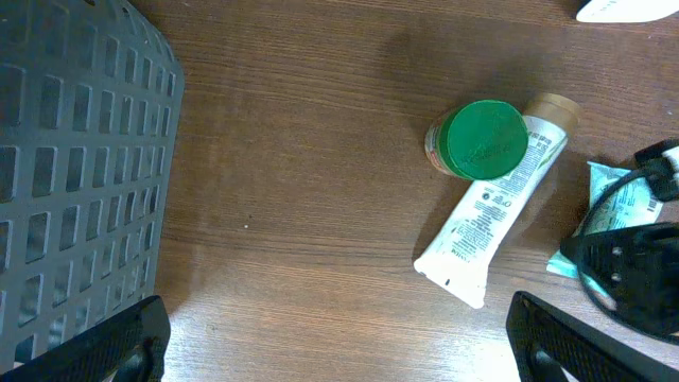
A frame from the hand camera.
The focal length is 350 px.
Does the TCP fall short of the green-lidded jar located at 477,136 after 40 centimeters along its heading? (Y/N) N.
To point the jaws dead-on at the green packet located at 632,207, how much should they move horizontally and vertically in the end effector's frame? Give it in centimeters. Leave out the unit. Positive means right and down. (+27.0, +8.0)
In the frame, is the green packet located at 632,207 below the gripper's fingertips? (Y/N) N.
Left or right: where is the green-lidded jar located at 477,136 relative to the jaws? right
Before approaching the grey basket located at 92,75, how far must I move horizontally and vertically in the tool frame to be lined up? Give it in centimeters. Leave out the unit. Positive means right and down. (-14.7, -4.5)
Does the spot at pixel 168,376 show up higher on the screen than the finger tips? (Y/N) N.
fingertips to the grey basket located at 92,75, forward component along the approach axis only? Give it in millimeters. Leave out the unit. 141
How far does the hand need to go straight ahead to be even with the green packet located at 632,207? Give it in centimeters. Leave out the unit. 20.7
